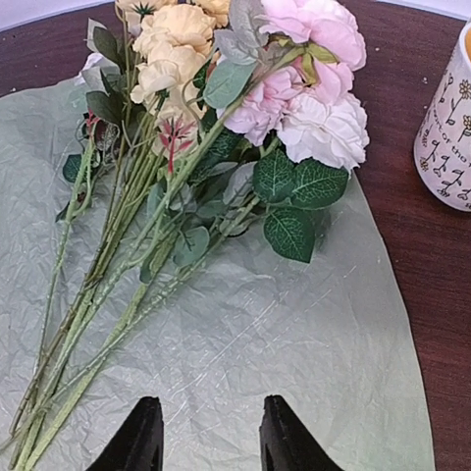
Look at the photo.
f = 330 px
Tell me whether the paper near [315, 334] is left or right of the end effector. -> Right
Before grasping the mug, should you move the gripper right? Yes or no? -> Yes
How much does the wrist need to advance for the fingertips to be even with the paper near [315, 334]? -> ~106 millimeters
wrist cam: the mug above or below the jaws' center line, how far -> 79 millimeters up
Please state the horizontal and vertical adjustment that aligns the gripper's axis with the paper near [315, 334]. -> 73 millimeters right / 62 millimeters down
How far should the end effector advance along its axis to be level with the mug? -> ~97 millimeters
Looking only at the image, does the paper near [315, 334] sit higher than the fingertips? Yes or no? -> Yes
